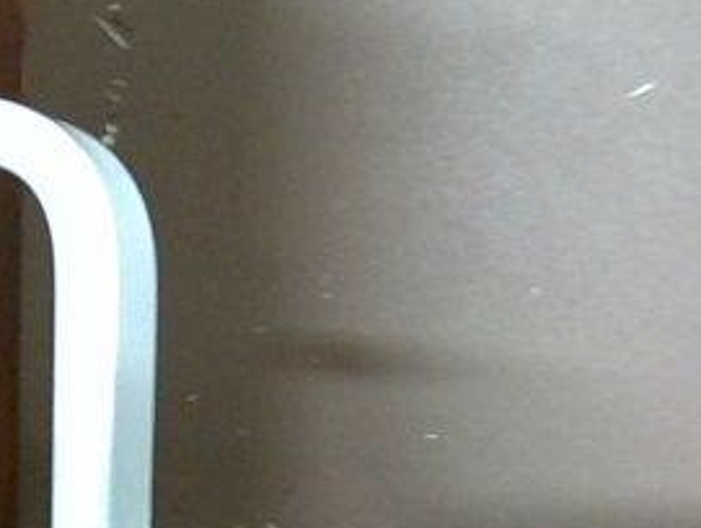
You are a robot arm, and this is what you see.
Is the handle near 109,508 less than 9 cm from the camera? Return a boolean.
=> false
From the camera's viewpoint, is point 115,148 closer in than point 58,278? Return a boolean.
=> false
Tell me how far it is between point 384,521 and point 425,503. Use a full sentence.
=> Point 384,521 and point 425,503 sit about 1.2 cm from each other.
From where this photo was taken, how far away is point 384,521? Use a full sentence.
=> The distance between the lens and point 384,521 is 25.9 cm.
